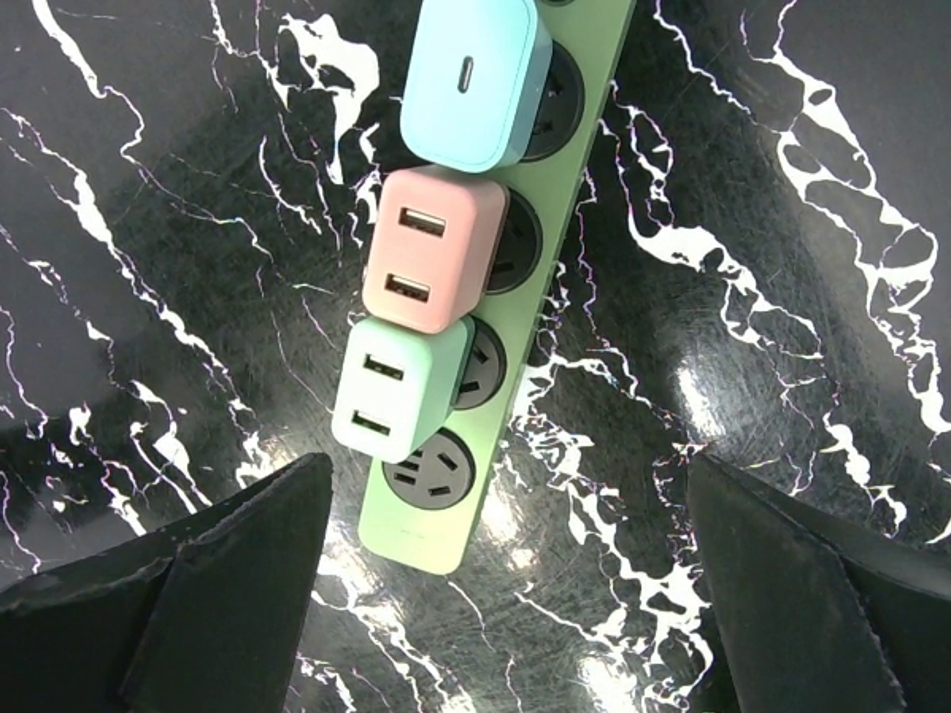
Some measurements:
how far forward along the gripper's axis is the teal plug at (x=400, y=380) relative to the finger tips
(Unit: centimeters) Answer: 3.4 centimetres.
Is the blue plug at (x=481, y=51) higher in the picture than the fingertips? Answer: Yes.
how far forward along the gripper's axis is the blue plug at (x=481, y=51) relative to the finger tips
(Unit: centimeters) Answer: 7.2 centimetres.
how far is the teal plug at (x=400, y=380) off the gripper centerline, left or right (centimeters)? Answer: Left 3.0 centimetres.
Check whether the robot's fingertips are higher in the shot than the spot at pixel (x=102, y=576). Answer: Yes.
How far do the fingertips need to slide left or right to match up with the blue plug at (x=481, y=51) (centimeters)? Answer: Left 0.6 centimetres.
